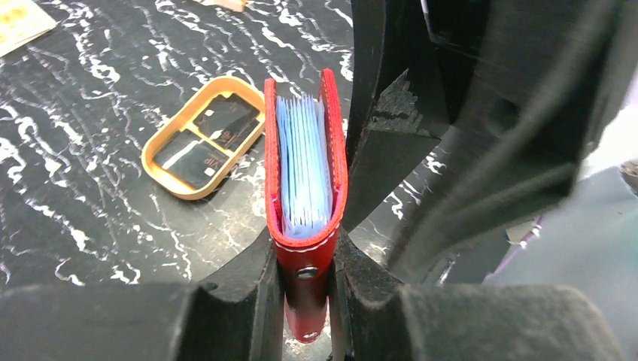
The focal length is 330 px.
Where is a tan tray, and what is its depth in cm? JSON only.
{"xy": [224, 86], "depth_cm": 50.0}
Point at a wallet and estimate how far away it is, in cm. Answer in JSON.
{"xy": [306, 168], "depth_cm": 9.9}
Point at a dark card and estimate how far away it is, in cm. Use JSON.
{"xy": [193, 161], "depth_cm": 45.5}
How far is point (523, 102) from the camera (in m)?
0.081
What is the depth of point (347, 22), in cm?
61.5
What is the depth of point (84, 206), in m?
0.427
